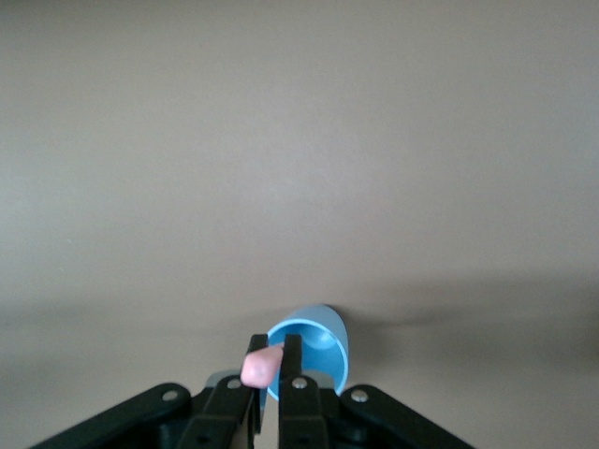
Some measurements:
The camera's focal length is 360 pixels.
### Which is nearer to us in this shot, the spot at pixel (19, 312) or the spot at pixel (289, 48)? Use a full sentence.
Comparing how far the spot at pixel (19, 312) and the spot at pixel (289, 48) are from the camera, the nearer is the spot at pixel (289, 48).

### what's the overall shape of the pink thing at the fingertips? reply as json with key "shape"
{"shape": "rounded, stubby"}

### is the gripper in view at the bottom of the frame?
yes, it's in view

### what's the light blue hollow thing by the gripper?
a plastic cup

